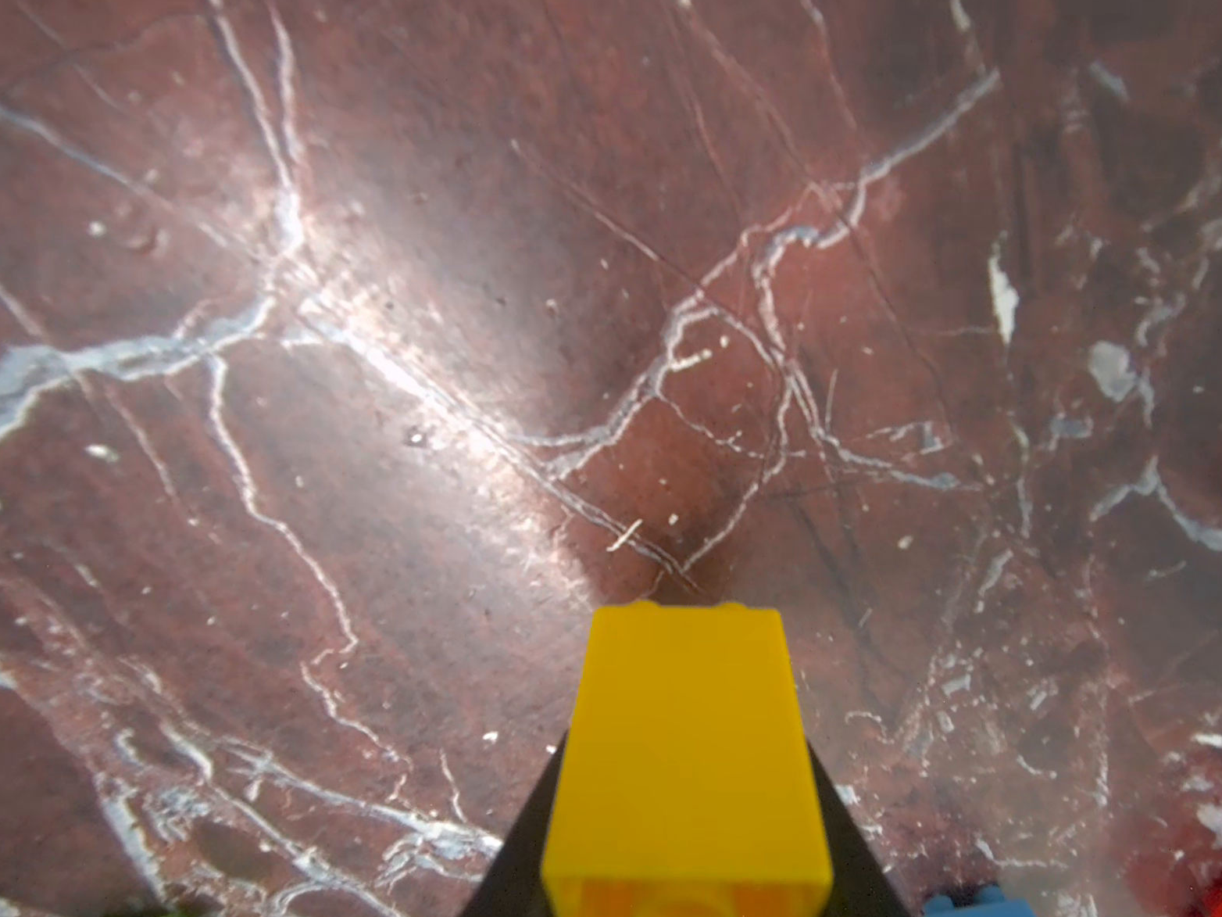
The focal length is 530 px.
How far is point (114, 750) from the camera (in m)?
0.12
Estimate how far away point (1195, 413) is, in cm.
10.4
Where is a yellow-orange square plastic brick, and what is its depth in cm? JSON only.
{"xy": [684, 835], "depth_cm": 6.3}
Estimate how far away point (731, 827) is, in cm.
6.4
